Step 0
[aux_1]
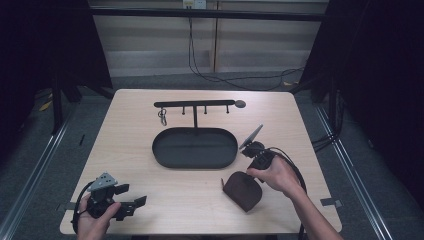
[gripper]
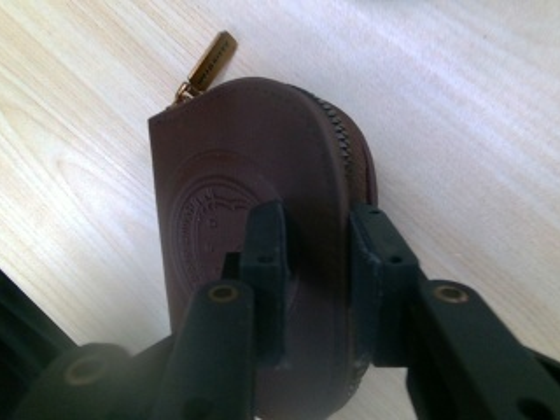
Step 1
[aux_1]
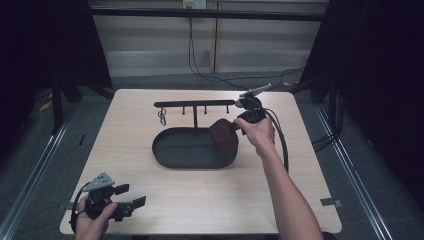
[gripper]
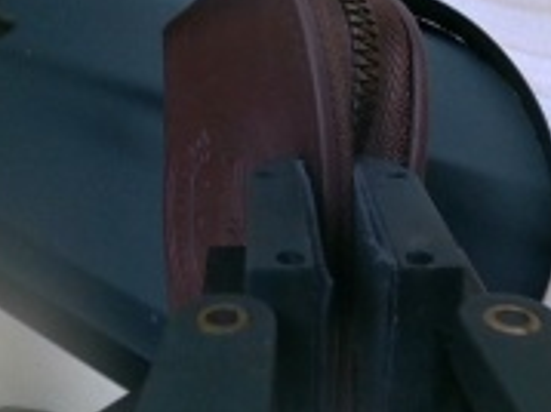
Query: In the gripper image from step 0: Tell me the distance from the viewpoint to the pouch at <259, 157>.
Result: 103 mm
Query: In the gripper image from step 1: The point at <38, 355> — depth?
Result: 270 mm
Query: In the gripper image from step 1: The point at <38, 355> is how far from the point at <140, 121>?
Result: 103 mm
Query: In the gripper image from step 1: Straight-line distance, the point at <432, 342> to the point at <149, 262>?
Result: 188 mm
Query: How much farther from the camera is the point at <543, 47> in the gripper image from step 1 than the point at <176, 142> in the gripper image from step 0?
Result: 87 mm
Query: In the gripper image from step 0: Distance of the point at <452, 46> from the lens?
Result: 131 mm
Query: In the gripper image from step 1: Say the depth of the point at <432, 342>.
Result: 78 mm
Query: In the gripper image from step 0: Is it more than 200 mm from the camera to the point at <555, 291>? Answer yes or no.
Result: No
